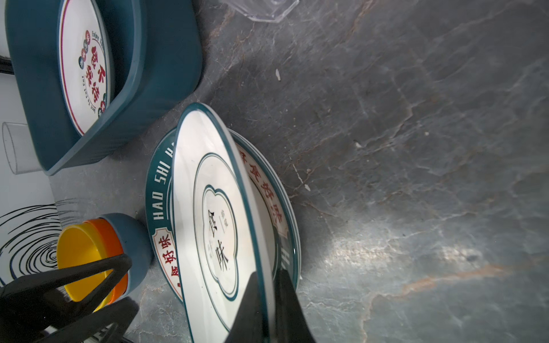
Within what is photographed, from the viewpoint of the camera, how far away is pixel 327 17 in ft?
0.434

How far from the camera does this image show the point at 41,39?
310mm

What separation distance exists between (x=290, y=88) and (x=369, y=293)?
0.520ft

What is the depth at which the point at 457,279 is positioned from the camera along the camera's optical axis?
0.379ft

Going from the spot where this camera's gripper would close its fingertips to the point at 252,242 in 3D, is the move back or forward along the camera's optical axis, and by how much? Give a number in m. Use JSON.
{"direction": "back", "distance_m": 0.024}

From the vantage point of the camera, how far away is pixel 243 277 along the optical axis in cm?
14.1

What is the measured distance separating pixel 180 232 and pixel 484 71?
0.267 metres

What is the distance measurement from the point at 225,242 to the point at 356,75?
0.498 ft

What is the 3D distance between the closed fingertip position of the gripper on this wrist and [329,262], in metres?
0.082

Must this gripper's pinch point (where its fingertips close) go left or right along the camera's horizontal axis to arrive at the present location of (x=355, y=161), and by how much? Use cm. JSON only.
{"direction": "right", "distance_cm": 6.3}

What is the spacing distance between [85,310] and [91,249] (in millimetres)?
149

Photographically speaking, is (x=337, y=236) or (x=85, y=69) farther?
(x=85, y=69)

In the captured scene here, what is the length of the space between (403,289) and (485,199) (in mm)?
72

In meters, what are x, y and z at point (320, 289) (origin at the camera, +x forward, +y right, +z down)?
(0.163, 0.044, 0.095)

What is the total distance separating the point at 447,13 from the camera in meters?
0.103

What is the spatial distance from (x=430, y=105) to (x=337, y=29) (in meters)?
0.074

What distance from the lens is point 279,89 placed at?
15.8 cm

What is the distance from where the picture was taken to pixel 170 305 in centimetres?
29.8

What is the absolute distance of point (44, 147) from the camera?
0.994 feet

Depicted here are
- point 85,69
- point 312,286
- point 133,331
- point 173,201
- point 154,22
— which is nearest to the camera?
point 154,22

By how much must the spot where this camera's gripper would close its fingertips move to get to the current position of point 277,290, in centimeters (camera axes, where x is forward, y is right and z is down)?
(-1.7, 0.5, -0.5)

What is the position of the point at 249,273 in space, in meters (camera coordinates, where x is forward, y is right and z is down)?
(0.135, -0.013, 0.068)

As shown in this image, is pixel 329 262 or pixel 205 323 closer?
pixel 329 262

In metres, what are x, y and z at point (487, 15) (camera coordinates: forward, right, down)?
(0.096, 0.110, -0.073)

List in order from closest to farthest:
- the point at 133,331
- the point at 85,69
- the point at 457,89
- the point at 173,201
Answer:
the point at 457,89
the point at 173,201
the point at 85,69
the point at 133,331

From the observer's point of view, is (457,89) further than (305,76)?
No

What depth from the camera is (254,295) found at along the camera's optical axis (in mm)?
74
